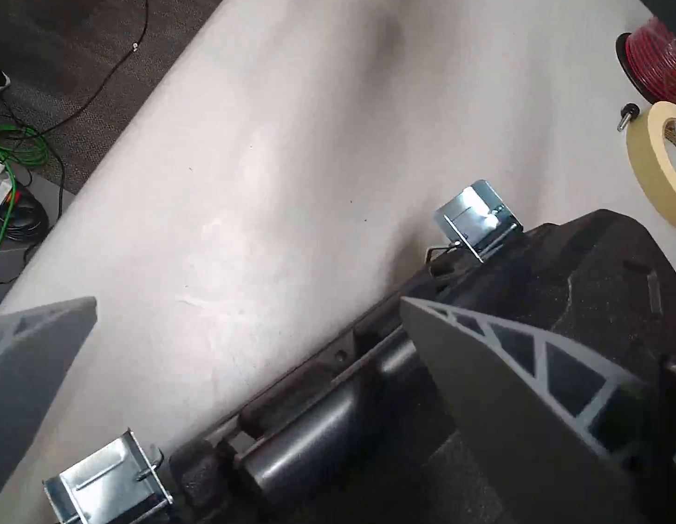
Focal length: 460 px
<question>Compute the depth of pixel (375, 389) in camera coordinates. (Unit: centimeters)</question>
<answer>13.6 centimeters from the camera.</answer>
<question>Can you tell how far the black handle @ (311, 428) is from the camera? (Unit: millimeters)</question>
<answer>Approximately 128 millimeters.</answer>
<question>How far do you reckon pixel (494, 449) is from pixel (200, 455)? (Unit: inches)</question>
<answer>approx 4.2 inches</answer>
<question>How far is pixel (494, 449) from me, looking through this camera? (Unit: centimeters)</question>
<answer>8.4 centimeters, roughly.</answer>
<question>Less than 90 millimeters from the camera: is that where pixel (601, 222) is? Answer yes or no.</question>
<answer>no</answer>
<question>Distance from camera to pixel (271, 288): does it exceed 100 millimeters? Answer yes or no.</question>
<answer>yes</answer>
